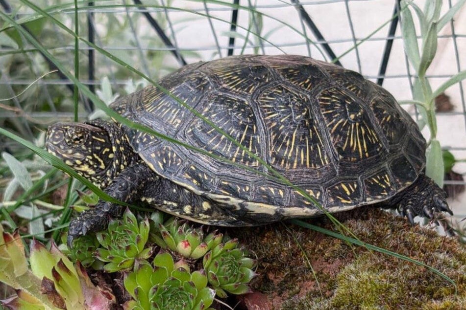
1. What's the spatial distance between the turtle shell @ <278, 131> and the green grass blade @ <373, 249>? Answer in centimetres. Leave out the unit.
7.2
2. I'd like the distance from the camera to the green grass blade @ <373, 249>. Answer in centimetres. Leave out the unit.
32.3
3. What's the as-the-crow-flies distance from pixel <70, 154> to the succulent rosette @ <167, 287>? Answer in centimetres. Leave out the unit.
9.1
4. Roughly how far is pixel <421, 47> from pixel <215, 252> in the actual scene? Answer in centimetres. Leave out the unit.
15.6
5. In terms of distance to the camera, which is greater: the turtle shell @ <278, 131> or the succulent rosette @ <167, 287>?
turtle shell
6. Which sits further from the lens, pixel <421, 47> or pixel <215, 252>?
pixel <421, 47>
